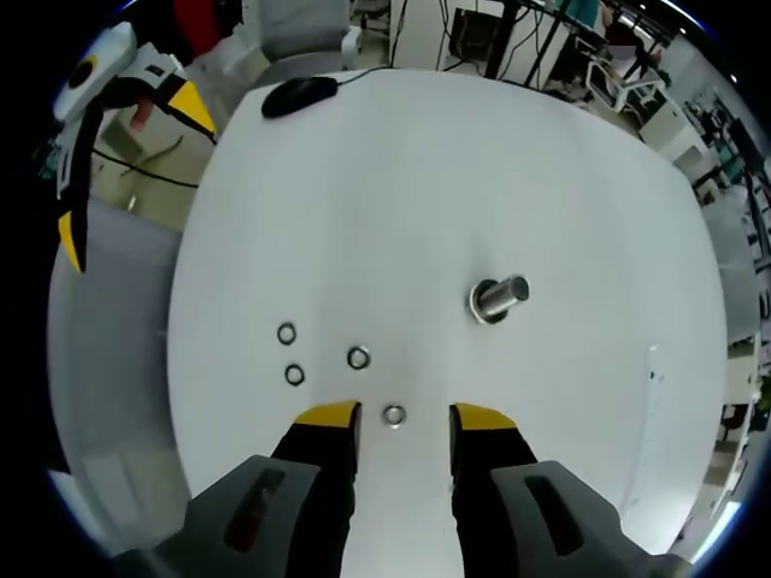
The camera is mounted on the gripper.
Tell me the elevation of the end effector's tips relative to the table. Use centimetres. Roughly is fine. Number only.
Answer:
7
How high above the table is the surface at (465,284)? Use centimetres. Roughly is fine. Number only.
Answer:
0
